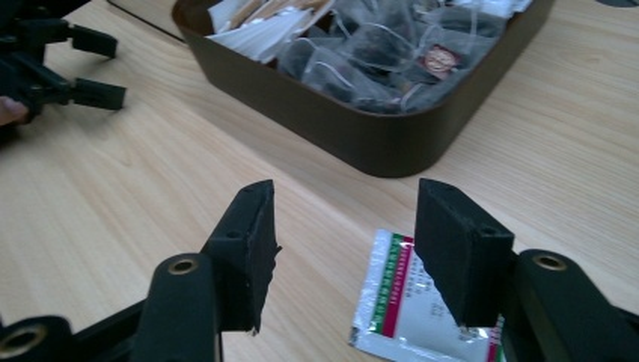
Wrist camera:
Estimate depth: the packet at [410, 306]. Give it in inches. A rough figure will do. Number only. 7
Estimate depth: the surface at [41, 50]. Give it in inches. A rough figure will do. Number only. 12
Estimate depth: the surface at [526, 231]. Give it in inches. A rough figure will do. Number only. 8
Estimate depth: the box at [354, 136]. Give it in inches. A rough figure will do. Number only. 8
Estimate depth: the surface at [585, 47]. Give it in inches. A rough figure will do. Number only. 10
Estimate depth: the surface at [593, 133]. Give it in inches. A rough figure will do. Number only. 9
